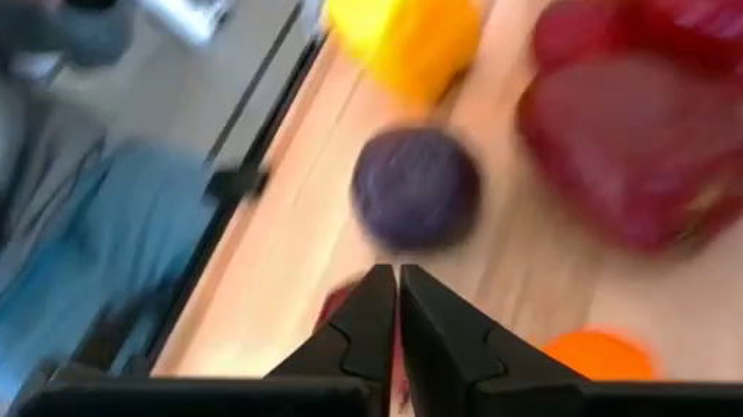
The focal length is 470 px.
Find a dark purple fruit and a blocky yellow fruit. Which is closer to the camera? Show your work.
Dark purple fruit: pixel (416, 189), depth: about 19.2 cm
Blocky yellow fruit: pixel (398, 10), depth: about 22.5 cm
Compare the depths: 19.2 < 22.5
Closer: dark purple fruit
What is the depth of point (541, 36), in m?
0.21
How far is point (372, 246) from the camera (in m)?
0.25
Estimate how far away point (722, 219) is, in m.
0.15
